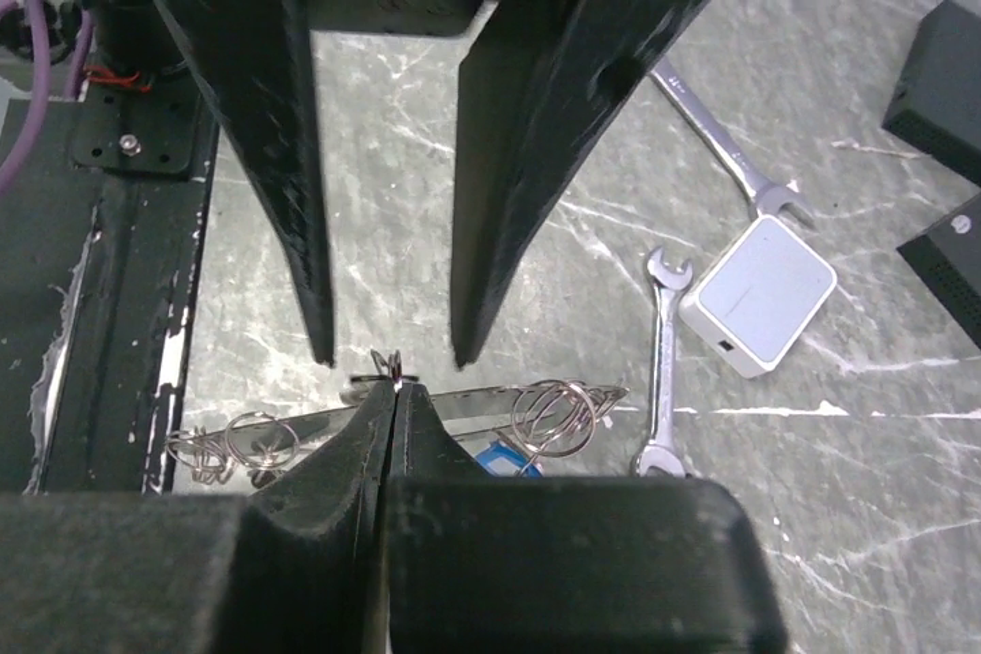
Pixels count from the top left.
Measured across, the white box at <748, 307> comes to 72 mm.
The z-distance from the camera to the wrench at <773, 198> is 444 mm.
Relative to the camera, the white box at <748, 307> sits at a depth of 390 mm.
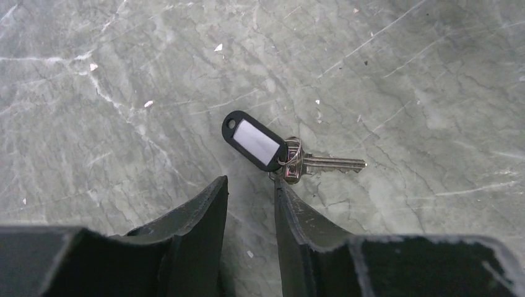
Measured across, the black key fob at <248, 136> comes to 22 mm.
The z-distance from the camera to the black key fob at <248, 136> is 163 mm.
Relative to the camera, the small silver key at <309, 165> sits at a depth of 150 mm.
